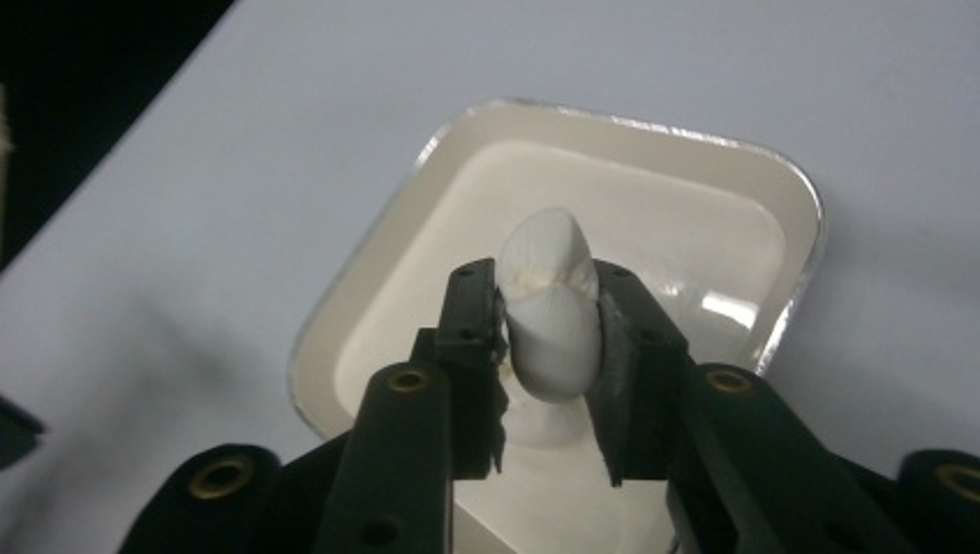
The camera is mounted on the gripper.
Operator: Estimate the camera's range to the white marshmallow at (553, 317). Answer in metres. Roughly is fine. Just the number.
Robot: 0.09
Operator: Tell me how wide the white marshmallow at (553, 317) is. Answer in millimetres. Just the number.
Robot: 15
